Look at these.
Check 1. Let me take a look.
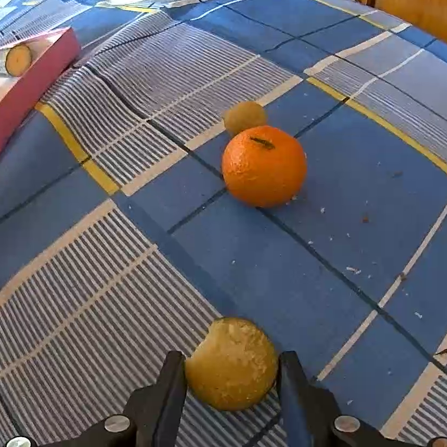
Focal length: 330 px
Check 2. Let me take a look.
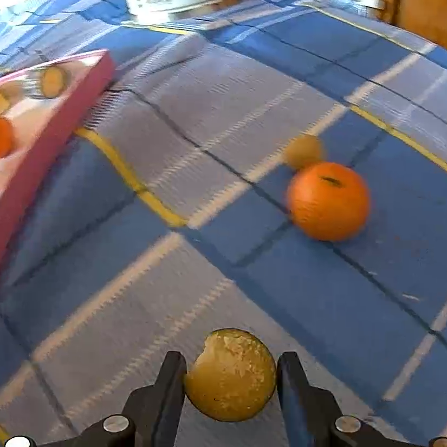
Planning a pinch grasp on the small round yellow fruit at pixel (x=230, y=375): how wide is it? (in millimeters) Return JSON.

{"estimate_mm": 30}

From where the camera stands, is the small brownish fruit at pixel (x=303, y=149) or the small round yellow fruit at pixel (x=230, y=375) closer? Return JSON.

{"estimate": "small round yellow fruit"}

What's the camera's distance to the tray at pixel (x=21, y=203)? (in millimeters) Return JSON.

{"estimate_mm": 187}

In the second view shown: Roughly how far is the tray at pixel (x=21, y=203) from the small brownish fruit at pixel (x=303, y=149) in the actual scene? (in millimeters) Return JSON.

{"estimate_mm": 182}

